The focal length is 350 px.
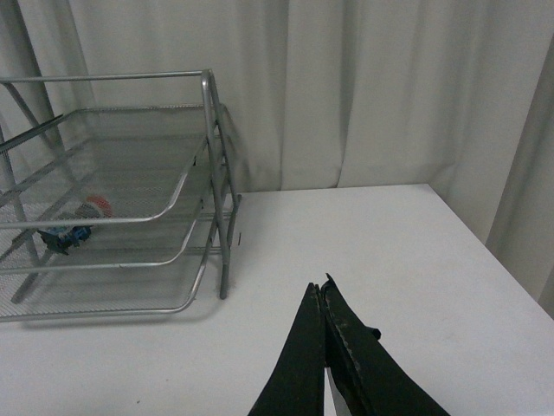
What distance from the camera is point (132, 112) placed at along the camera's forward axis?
24.32 inches

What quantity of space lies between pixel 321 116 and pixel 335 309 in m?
0.59

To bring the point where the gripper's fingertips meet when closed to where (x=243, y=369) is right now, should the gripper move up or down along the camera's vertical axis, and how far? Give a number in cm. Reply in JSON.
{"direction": "down", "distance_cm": 15.0}

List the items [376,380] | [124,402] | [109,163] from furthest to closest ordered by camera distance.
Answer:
[109,163], [124,402], [376,380]

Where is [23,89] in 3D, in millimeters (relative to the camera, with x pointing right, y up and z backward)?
(-417, 201, -561)

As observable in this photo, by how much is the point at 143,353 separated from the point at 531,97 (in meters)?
0.68

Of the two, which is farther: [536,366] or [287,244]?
[287,244]

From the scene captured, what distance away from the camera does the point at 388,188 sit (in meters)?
0.72

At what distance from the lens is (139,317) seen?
17.46 inches

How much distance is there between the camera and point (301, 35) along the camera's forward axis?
0.56 metres

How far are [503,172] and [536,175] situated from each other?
0.242 feet

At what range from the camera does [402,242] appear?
56.5 cm

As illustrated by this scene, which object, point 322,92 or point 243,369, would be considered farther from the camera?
point 322,92

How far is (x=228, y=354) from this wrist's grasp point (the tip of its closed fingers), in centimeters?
33.1

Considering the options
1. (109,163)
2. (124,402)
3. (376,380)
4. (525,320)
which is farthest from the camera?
(109,163)

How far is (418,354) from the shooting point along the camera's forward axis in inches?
15.17

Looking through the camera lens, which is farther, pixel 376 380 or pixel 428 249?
pixel 428 249

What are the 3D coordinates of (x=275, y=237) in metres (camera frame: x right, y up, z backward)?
(-0.003, -0.044, -0.584)

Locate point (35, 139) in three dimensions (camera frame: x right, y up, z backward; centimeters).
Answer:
(-36.8, 11.0, -52.0)

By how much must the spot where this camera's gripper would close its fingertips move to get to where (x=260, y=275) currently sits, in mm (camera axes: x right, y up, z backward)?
(-33, -70, -407)

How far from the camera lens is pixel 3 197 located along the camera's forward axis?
1.400 ft

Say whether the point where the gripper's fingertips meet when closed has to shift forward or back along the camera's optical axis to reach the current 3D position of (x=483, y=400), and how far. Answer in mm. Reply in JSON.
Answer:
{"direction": "forward", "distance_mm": 238}

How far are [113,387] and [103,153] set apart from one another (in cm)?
37.7

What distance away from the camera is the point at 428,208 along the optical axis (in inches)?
25.59

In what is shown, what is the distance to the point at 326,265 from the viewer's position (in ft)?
1.71

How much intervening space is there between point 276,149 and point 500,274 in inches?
16.75

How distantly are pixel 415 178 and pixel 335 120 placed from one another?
0.724ft
